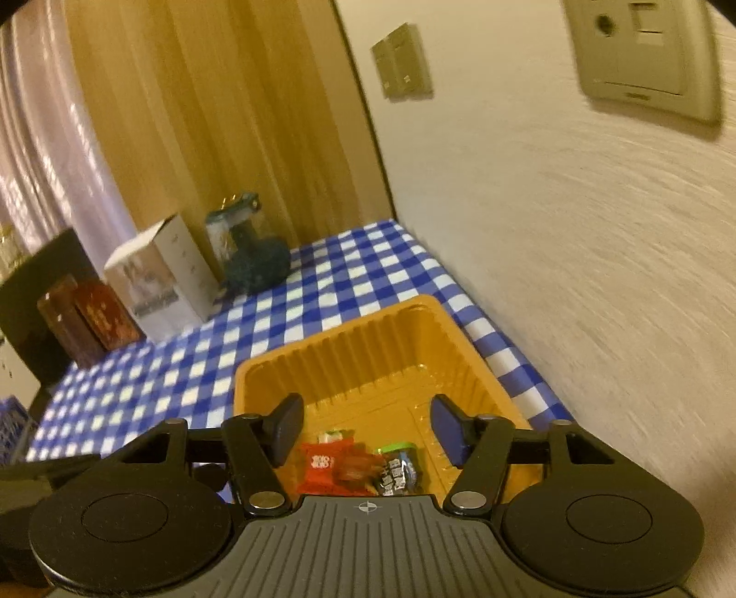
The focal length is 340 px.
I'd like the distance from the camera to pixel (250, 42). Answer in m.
The depth is 0.441 metres.
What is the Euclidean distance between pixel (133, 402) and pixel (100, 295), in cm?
That's roughly 24.1 centimetres.
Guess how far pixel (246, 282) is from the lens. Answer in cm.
Depth: 57.8 centimetres.
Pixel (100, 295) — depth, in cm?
Somewhere near 52.7 centimetres.
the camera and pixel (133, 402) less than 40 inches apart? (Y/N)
Y
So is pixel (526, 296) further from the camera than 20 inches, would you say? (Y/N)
N
